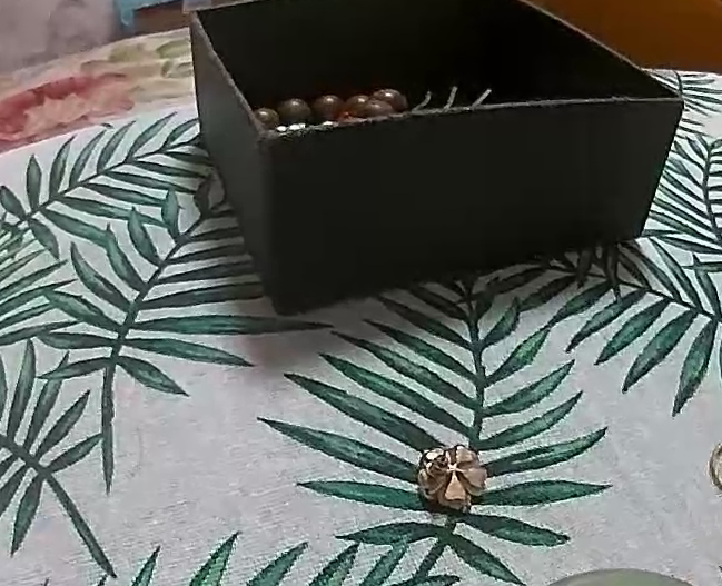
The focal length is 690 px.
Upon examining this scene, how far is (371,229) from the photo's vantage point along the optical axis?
18.1 centimetres

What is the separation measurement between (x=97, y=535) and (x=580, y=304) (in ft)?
0.48

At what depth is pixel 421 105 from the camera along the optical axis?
28.5 cm

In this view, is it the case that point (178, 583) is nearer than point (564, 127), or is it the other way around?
point (178, 583)

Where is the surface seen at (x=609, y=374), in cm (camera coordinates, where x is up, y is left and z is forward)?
(-2.0, -6.7, 17.6)

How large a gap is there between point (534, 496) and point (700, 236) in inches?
5.51

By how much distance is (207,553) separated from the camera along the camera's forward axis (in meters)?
0.14

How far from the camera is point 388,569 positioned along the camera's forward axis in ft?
0.43

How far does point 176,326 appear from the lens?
0.19m

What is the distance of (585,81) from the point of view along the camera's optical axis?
0.755 feet

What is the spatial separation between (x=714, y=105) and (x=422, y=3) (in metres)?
0.18

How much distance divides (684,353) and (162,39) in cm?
126.5

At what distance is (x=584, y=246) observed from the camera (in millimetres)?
216

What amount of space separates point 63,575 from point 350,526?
0.07 meters

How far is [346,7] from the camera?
0.859 ft

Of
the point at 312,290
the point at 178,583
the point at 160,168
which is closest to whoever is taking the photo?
the point at 178,583

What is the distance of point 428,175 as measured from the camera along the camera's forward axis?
6.92 inches

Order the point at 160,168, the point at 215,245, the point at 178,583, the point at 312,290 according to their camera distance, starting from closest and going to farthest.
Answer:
the point at 178,583 < the point at 312,290 < the point at 215,245 < the point at 160,168

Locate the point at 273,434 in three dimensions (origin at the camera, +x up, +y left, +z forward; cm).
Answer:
(-3.3, 2.1, 16.0)

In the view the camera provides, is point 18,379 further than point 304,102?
No

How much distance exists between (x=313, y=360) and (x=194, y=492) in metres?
0.05

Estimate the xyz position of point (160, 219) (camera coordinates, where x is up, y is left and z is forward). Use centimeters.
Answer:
(2.8, 6.9, 23.0)

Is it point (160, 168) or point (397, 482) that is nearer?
point (397, 482)
